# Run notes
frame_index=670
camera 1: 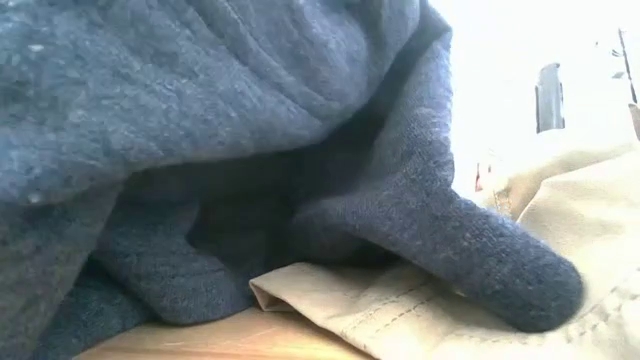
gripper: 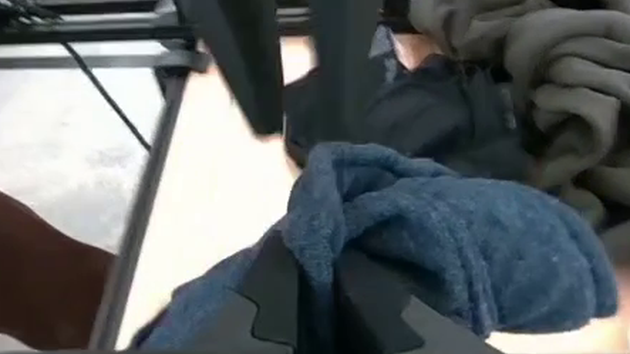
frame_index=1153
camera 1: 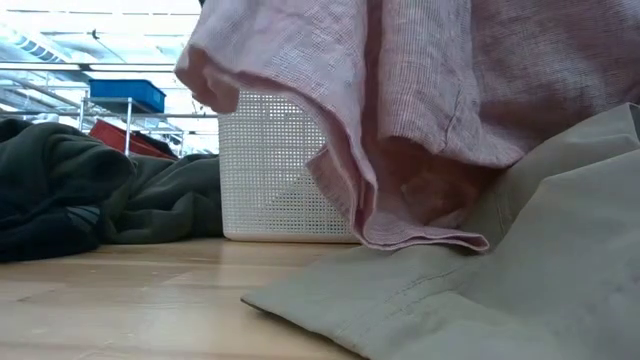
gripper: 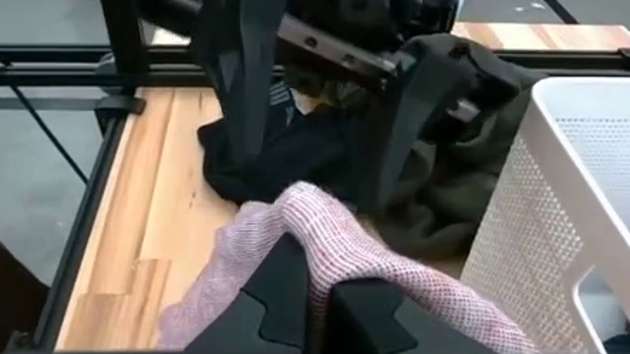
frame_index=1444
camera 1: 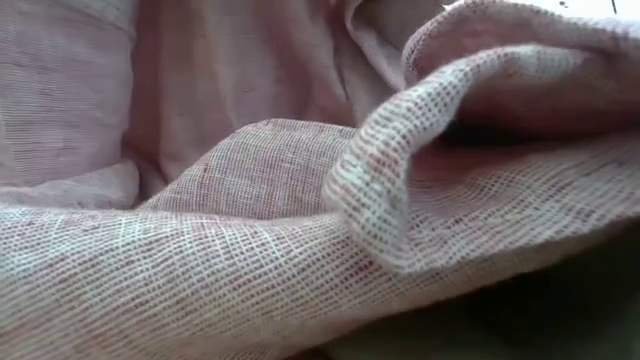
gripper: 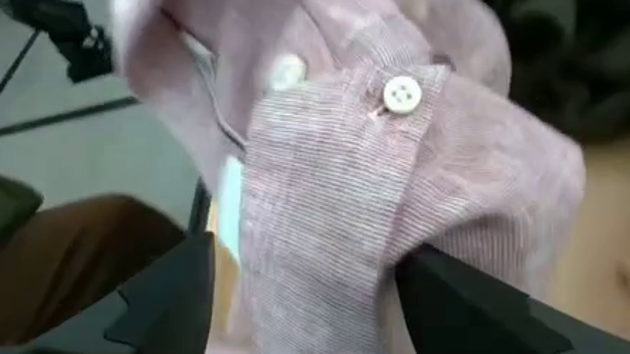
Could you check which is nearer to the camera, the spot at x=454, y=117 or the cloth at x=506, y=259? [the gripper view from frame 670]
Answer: cloth at x=506, y=259
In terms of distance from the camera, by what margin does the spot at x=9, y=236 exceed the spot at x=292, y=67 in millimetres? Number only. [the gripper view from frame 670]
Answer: 141
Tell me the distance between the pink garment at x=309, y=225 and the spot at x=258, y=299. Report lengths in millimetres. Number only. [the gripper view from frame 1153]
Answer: 24
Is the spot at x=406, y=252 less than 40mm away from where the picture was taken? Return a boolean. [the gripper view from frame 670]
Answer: false
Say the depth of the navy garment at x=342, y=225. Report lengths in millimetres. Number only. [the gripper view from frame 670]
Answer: 94
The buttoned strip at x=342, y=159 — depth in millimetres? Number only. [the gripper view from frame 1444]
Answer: 105
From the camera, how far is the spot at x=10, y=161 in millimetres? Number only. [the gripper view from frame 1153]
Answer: 1467
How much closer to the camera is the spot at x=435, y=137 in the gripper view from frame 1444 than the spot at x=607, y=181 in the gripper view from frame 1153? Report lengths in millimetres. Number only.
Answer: 223
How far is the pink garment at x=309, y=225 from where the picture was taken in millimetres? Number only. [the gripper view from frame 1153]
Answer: 93
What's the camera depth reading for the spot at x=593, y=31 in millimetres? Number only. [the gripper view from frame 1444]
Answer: 373
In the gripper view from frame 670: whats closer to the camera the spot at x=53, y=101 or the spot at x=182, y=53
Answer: spot at x=182, y=53
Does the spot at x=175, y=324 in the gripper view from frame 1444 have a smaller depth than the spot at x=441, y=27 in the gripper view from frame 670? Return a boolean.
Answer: true
